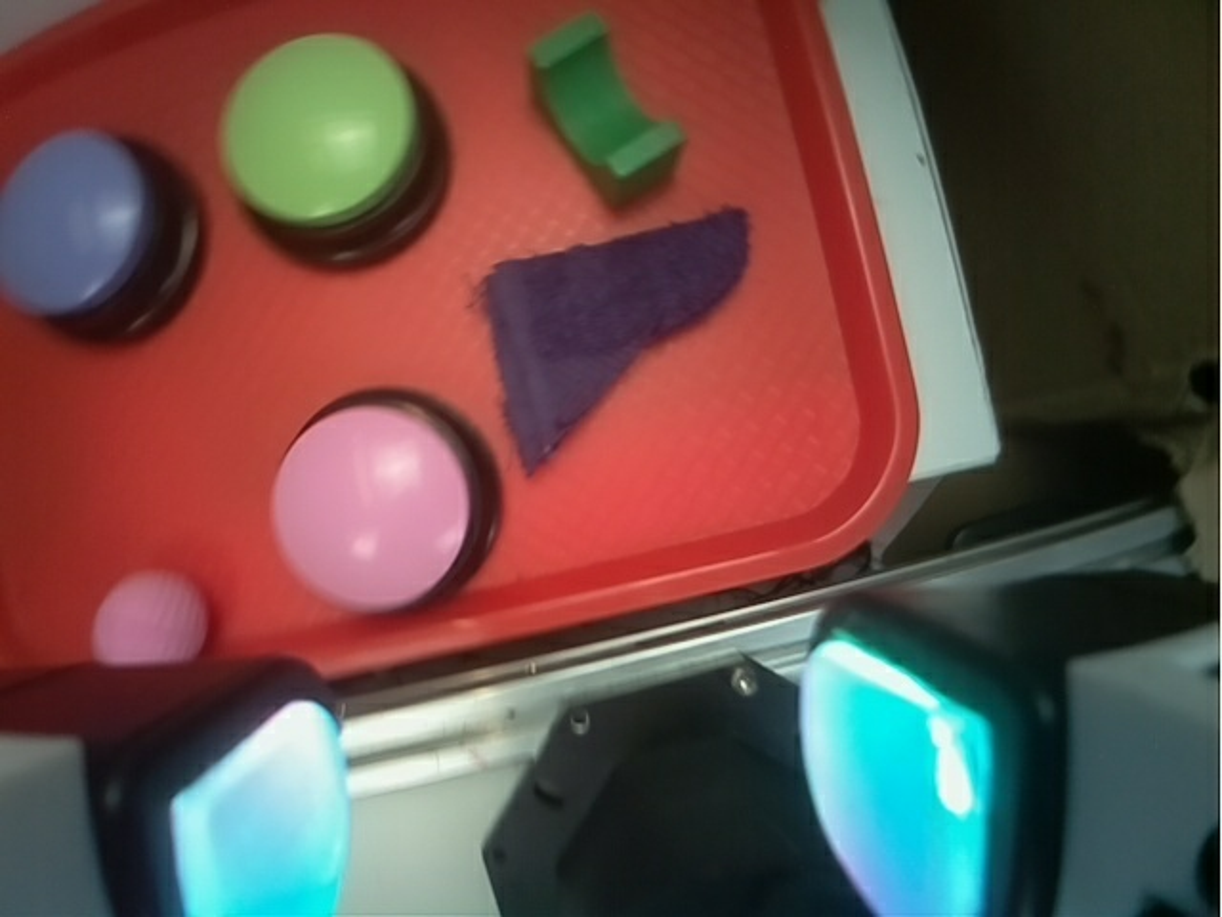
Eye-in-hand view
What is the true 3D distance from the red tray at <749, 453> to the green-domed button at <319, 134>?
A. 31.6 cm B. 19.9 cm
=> B
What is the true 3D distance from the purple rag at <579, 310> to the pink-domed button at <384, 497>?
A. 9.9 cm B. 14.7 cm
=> A
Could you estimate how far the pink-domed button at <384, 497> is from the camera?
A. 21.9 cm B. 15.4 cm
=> A
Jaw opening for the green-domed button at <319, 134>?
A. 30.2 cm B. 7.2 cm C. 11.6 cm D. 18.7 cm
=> B
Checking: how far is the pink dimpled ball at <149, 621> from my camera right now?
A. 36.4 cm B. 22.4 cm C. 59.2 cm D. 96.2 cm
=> B
